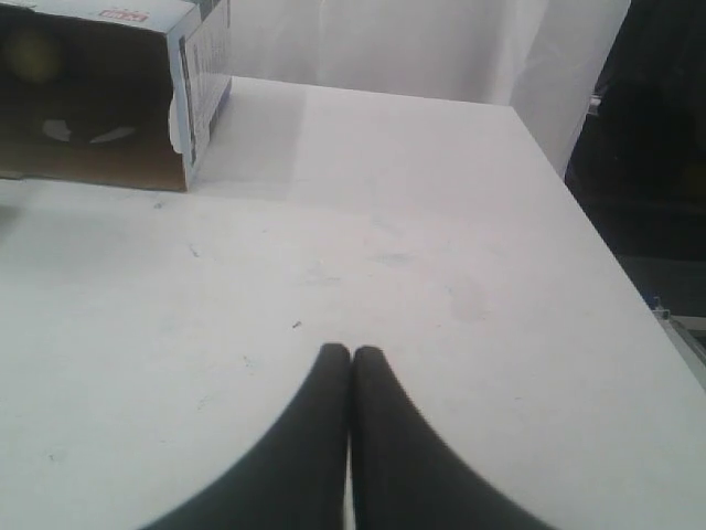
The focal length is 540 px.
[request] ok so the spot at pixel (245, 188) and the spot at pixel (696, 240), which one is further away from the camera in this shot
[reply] The spot at pixel (696, 240)
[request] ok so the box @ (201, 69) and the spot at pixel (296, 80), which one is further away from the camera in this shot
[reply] The spot at pixel (296, 80)
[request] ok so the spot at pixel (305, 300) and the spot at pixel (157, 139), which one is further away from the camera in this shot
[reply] The spot at pixel (157, 139)
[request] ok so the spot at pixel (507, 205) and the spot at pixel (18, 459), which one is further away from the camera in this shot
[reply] The spot at pixel (507, 205)
